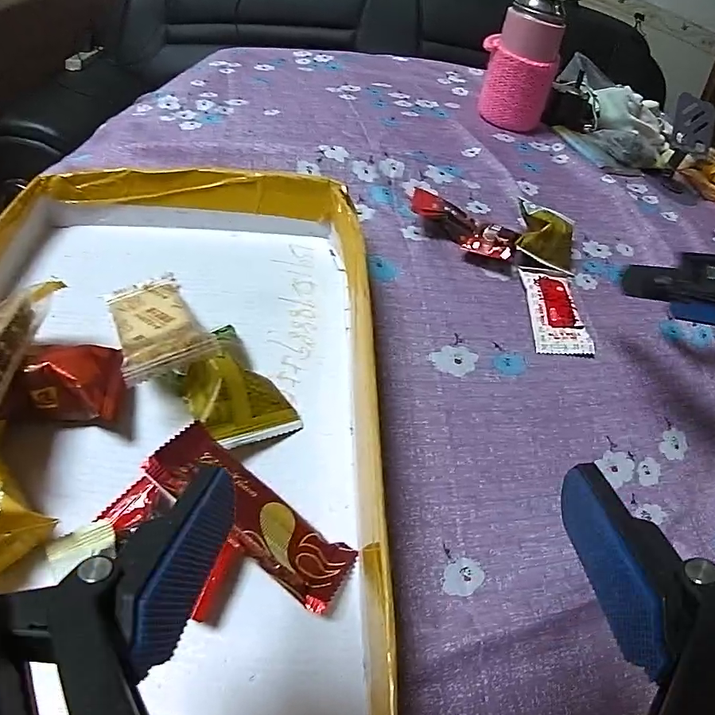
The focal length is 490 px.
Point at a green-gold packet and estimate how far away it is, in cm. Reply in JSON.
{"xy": [235, 394], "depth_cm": 20.0}
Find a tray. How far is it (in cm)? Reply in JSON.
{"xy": [364, 375], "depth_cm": 20.6}
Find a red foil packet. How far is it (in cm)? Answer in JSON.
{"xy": [71, 383], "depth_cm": 18.0}
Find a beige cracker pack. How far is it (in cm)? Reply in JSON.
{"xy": [156, 328], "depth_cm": 20.4}
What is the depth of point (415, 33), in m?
1.245
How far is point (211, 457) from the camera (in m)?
0.181
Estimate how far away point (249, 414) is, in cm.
20.2
